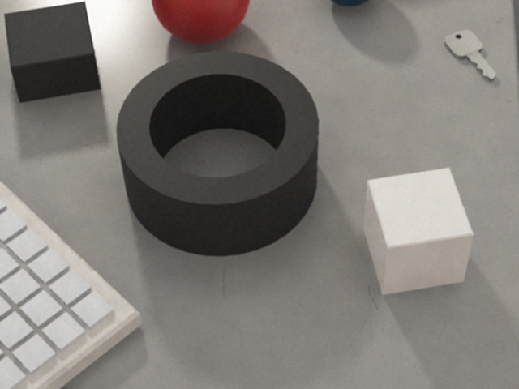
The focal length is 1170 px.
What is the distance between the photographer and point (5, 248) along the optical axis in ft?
2.096

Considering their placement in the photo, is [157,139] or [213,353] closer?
[213,353]

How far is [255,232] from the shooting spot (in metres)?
0.638

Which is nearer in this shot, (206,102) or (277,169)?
(277,169)

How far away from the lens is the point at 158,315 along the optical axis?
62.7 cm

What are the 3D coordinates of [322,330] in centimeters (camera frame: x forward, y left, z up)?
(61.9, -3.3, -7.2)

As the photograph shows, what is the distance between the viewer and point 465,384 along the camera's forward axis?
1.962 feet

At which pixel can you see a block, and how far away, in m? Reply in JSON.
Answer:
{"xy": [51, 52], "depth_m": 0.704}

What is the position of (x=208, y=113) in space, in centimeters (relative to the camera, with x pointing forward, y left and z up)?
(69.5, 3.0, 4.8)

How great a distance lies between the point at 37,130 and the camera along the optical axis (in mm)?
709

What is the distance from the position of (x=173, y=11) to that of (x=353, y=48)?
0.119 meters

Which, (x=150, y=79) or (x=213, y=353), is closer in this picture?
(x=213, y=353)

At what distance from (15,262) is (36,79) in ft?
0.437

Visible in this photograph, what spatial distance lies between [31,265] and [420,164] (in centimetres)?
23.3

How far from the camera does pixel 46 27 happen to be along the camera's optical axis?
718 millimetres

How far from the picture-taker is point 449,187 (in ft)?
2.030

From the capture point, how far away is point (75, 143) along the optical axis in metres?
0.702

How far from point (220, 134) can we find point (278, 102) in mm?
60
